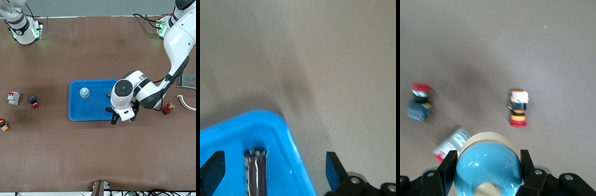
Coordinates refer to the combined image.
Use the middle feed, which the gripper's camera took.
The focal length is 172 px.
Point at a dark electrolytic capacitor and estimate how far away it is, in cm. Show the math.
Pixel: (255, 176)
Edges: (245, 173), (266, 173)
Size in the image = 266 − 245 = 21 px
Real size ≈ 2.5 cm
Distance from the camera = focal length × real size / size in the image = 172 × 2.5 / 21 = 20.5 cm
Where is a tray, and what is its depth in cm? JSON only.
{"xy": [293, 165], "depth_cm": 20.1}
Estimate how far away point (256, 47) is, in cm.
21.2
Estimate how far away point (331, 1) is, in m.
0.206
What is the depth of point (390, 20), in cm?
21.0
